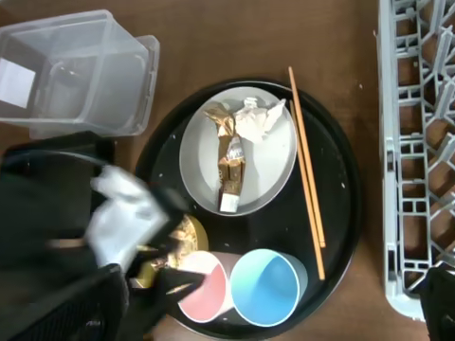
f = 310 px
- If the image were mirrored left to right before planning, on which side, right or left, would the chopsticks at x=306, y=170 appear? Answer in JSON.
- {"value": "left"}
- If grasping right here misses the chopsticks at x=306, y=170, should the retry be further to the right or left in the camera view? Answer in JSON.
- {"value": "right"}
